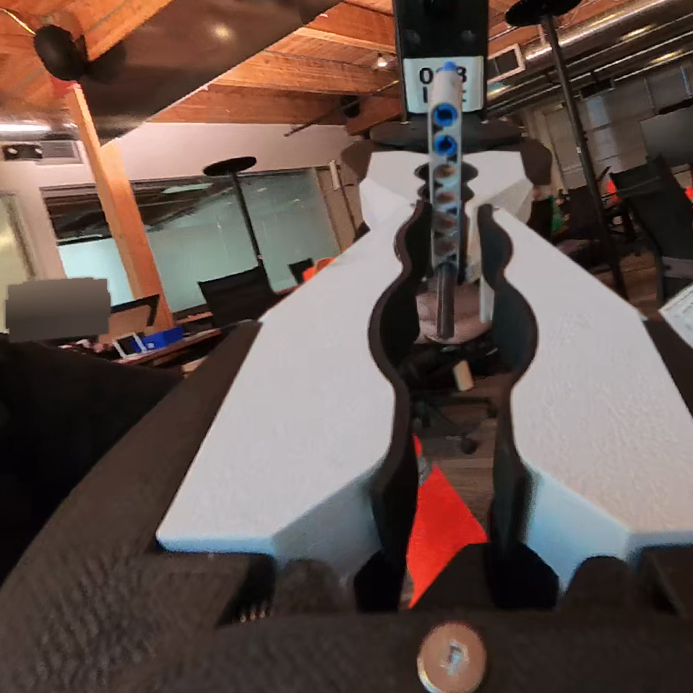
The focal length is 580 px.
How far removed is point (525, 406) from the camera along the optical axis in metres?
0.078

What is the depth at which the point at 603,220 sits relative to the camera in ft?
8.766

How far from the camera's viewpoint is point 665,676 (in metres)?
0.050

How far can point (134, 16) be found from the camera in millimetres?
4201

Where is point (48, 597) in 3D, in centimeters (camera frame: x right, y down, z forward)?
(-2.8, 2.4, 7.1)

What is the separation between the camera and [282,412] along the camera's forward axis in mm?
84

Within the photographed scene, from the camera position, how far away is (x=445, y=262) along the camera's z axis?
15.3cm

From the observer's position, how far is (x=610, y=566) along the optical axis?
6.0 centimetres

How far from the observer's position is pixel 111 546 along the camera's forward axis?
0.242 ft

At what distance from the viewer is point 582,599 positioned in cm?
5.8
